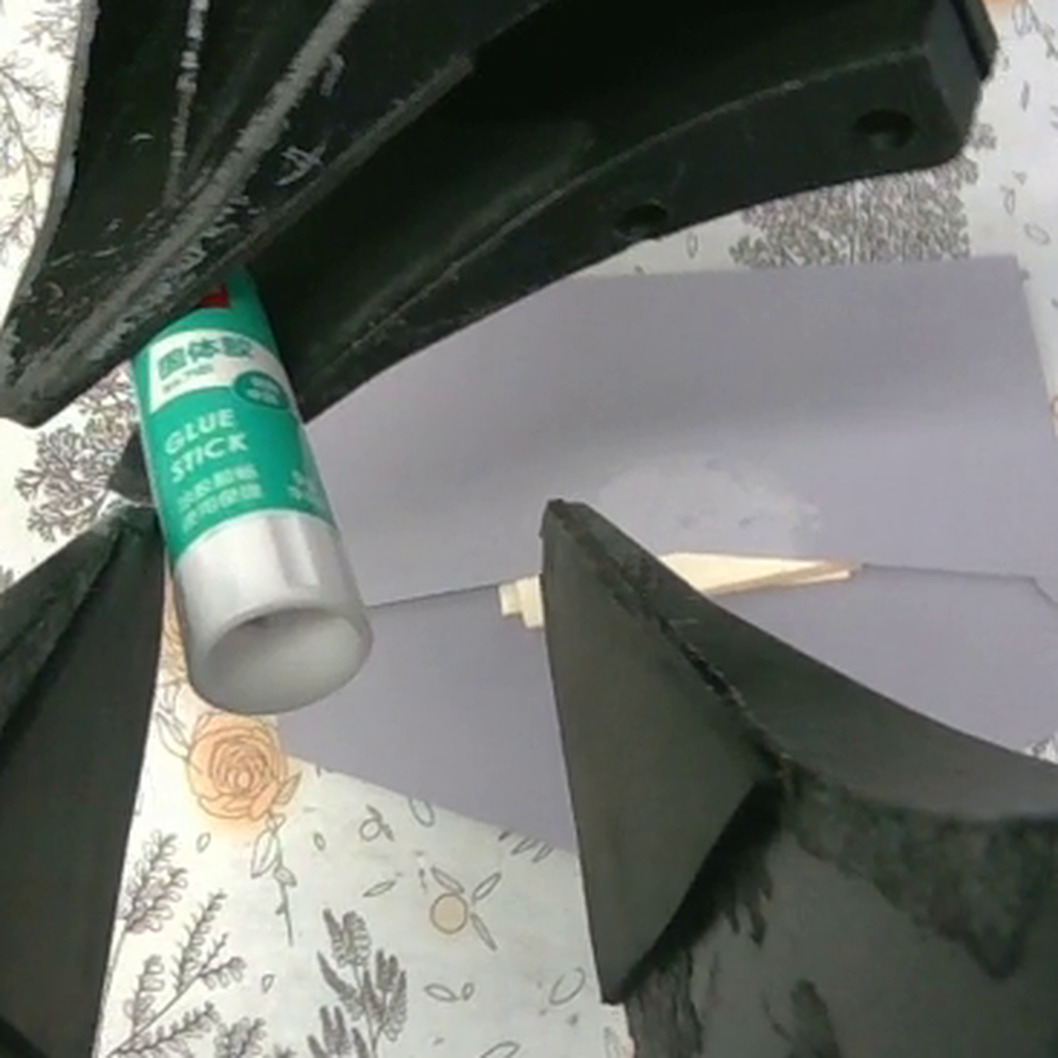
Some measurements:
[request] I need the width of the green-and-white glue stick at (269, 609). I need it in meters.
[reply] 0.018 meters
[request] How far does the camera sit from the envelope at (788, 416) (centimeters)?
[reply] 34.9 centimeters
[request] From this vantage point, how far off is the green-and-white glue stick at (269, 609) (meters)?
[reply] 0.125 meters
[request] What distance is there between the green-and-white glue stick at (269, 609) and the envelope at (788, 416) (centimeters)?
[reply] 25.9 centimeters
